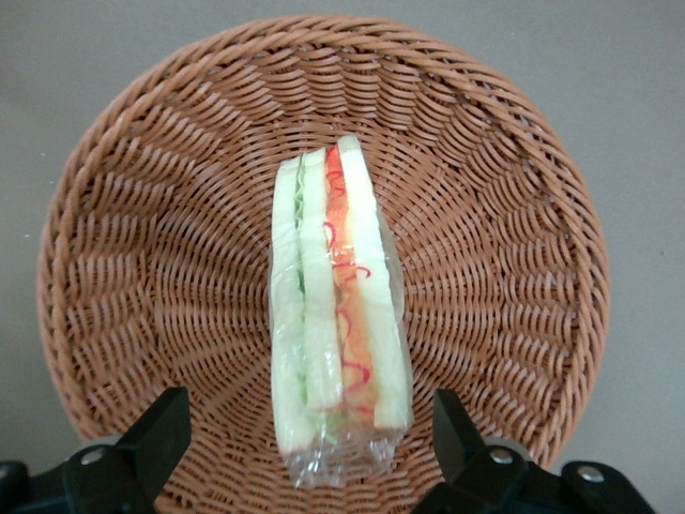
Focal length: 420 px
How far vertically does the sandwich at (x=337, y=322) sit from the gripper's forward line, in the gripper's own frame?
A. up: 3.1 centimeters
B. down: 3.1 centimeters
A
lateral delta fingertips to the sandwich at (x=337, y=322)
right: 0.9 centimeters
